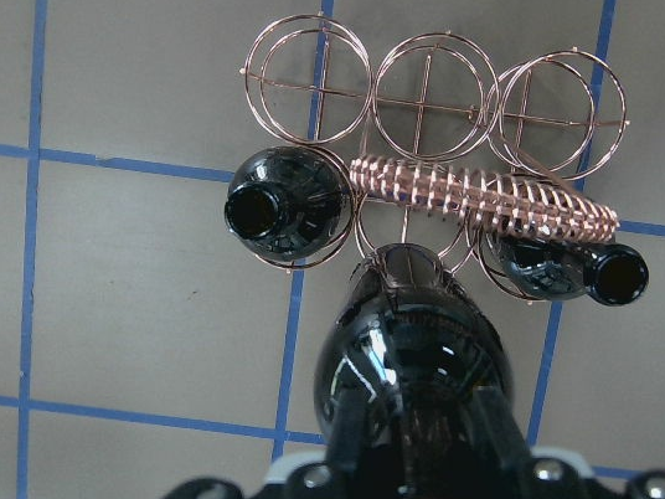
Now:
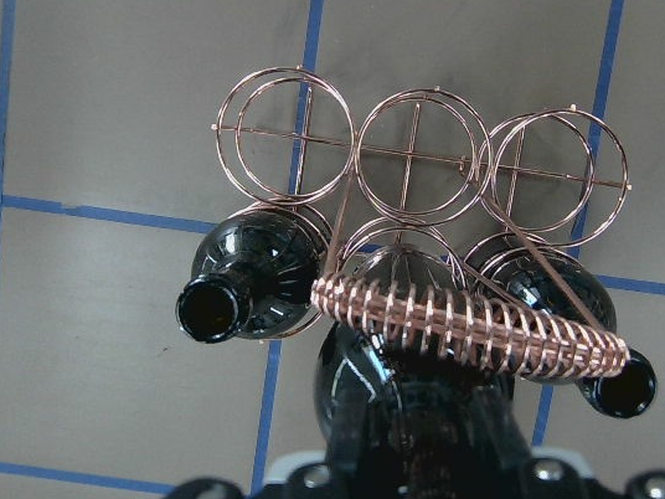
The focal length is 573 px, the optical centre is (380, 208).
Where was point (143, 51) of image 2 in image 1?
[169, 9]
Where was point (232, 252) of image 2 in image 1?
[264, 178]
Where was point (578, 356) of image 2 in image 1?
[575, 222]
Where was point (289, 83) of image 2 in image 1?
[308, 35]
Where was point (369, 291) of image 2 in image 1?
[398, 167]
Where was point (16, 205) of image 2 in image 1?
[53, 158]
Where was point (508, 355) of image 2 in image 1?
[514, 218]
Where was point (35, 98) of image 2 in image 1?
[68, 56]
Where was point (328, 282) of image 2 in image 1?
[363, 162]
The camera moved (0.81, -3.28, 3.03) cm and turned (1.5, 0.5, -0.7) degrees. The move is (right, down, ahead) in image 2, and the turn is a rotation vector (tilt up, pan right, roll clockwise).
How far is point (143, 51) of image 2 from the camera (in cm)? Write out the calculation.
Same point in image 1: (169, 9)
Lens distortion: small
Without the rotation = (169, 9) rotated by (-1.5, -0.5, 0.7) degrees = (168, 22)
Shift in y = 22 − 51 = -29 px
Pixels from centre = 22 − 208 = -186 px
Depth = (focal length × move down − pixels from centre × move ahead) / shift = (573 × (-3.28) − (-186) × 3.03) / (-29) = (-1879.44 − (-563.58)) / (-29) = -1315.86 / (-29) = 45.4 cm
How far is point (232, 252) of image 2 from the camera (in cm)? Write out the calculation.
Same point in image 1: (264, 178)
Lens distortion: small
Without the rotation = (264, 178) rotated by (-1.5, -0.5, 0.7) degrees = (259, 192)
Shift in y = 192 − 252 = -60 px
Pixels from centre = 192 − 208 = -16 px
Depth = (focal length × move down − pixels from centre × move ahead) / shift = (573 × (-3.28) − (-16) × 3.03) / (-60) = (-1879.44 − (-48.48)) / (-60) = -1830.96 / (-60) = 30.5 cm
